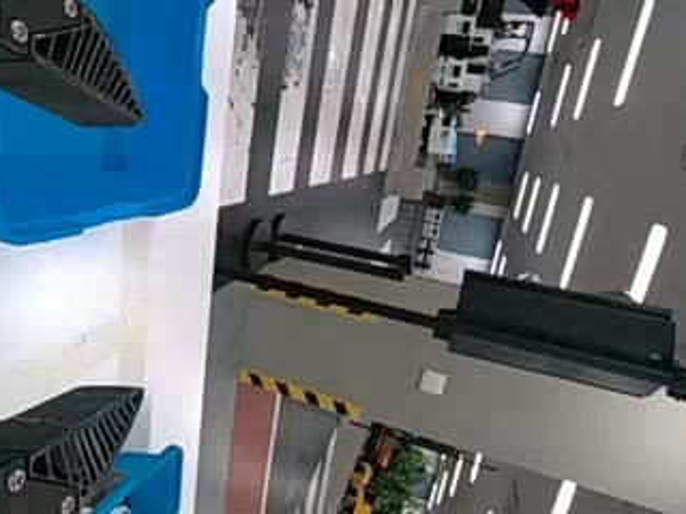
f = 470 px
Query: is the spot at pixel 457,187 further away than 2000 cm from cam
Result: Nope
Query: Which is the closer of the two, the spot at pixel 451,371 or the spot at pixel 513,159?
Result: spot at pixel 451,371
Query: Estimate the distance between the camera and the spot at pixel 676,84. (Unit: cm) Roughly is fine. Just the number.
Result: 430
